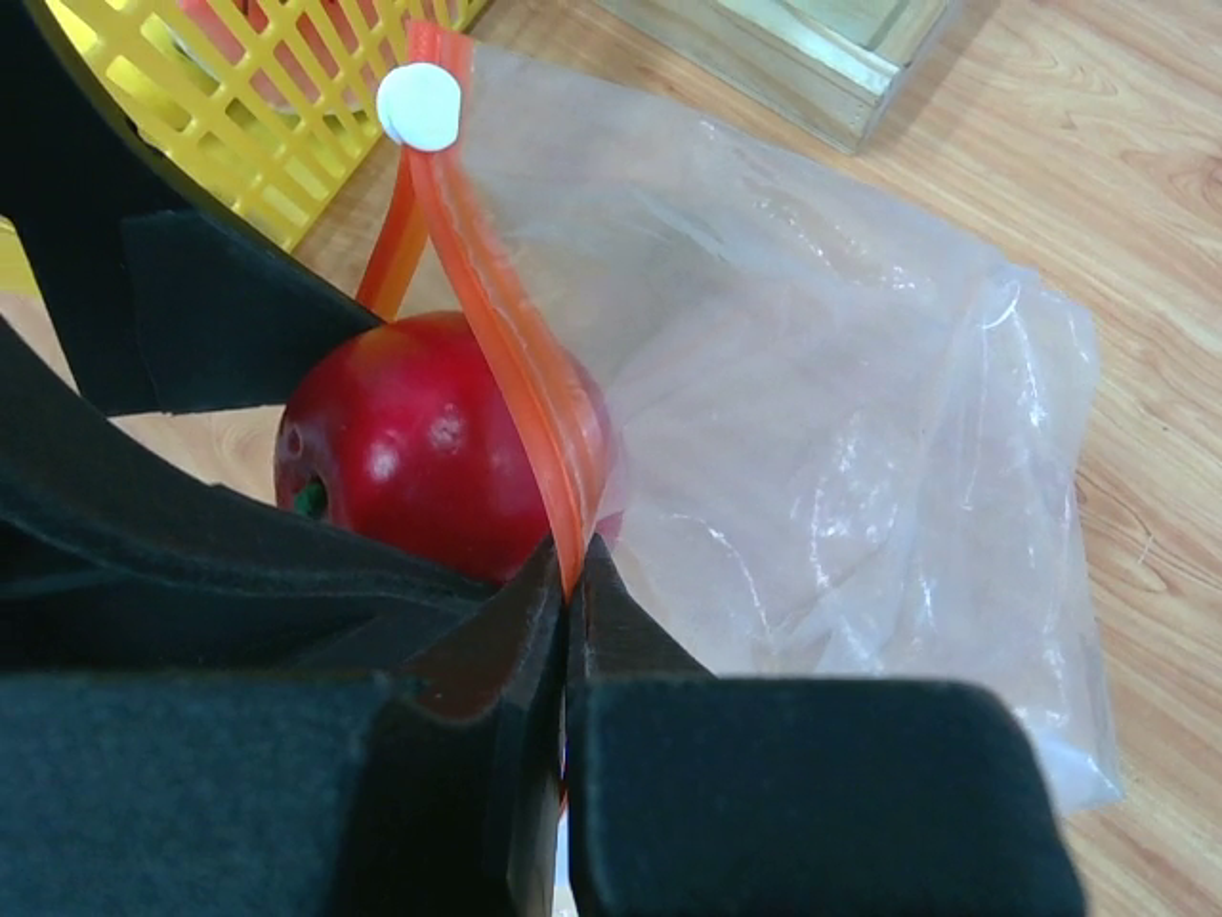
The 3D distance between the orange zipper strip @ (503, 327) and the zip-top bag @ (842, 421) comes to 22.3 centimetres.
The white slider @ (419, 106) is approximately 1.6 centimetres in width.
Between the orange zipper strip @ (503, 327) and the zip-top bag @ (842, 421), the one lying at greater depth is the zip-top bag.
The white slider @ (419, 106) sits 14.1 centimetres from the camera.
